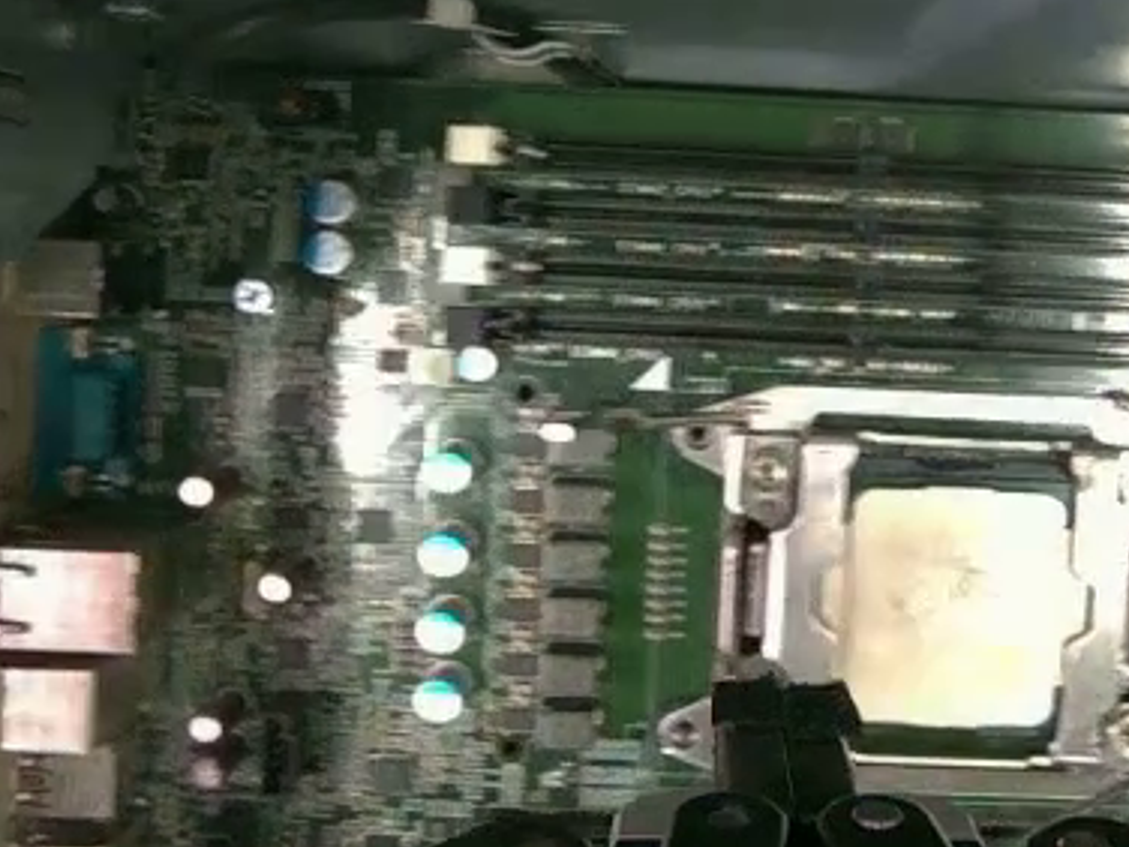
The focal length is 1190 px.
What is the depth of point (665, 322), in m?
0.221
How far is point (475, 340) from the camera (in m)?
0.203
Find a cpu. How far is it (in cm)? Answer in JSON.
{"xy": [965, 590], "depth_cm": 21.6}
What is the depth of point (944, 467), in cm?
21.8
